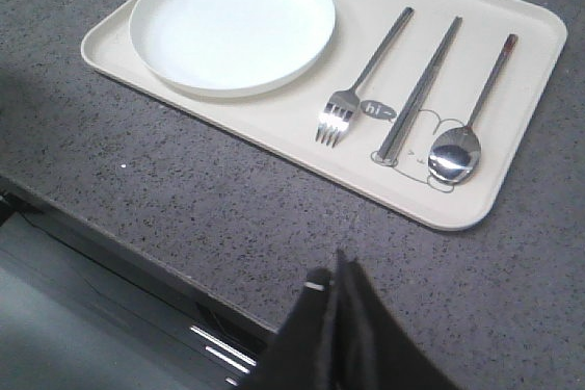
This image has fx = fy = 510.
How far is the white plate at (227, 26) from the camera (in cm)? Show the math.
Actual span ~ 18.4 cm
Edges: (129, 26), (334, 26)
Span in pixels = 334 - 129 = 205 px
Depth = focal length * actual span / span in pixels = 510 * 18.4 / 205 = 45.8 cm
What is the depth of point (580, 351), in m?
0.315
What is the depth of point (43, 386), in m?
1.063
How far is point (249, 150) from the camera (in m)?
0.403
